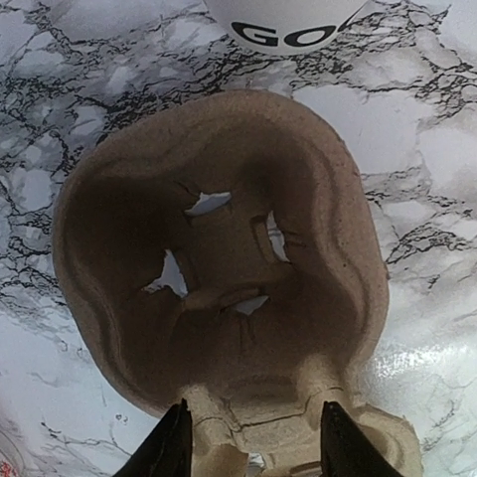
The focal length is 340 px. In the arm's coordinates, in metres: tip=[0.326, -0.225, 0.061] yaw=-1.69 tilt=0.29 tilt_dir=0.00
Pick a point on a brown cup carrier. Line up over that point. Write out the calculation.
Brown cup carrier: pixel (256, 372)
Going straight down, the gripper lands at: (256, 403)
Gap right in the image ~ 0.000 m
Gap up in the image ~ 0.007 m
Image right, in the arm's axes = (cos(yaw), sin(yaw)) = (cos(-1.69), sin(-1.69)) = (-0.119, -0.993)
Image up, in the arm's axes = (-sin(yaw), cos(yaw)) = (0.993, -0.119)
Move = gap right * image right + gap up * image up = 0.000 * (-0.119, -0.993) + 0.007 * (0.993, -0.119) = (0.007, -0.001) m
Target = tip + move = (0.326, -0.225) + (0.007, -0.001) = (0.333, -0.226) m
Distance to move = sqrt(0.007**2 + (-0.001)**2) = 0.007 m
Lined up to begin with (within 0.02 m)? 0.007 < 0.02, so yes
